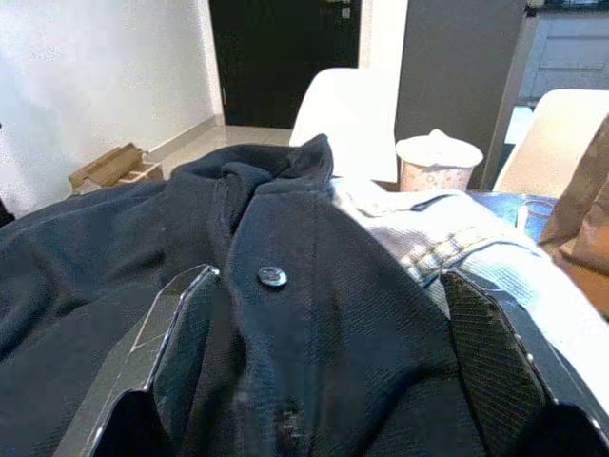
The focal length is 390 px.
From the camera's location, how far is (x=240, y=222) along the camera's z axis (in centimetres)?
17.1

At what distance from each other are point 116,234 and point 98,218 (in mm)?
20

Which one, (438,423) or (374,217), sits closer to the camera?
(438,423)

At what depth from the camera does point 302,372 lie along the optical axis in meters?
0.100

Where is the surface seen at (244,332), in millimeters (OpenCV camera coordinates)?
(-18, 29, 109)

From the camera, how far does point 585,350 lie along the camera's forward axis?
0.106m

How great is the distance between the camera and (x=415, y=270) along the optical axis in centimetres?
13.8

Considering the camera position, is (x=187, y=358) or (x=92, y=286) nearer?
(x=187, y=358)

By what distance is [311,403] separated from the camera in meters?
0.094

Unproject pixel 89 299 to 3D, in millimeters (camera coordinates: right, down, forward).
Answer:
(-97, 32, 171)

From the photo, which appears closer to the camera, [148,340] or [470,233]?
[148,340]

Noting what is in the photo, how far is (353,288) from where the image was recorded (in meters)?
0.120

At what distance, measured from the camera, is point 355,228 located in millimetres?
154

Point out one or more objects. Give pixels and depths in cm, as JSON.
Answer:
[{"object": "dark shirt", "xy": [285, 315], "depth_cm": 12.2}]

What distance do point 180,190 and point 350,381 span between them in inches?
6.57

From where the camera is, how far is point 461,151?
0.460 metres

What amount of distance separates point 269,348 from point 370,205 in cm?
9.0
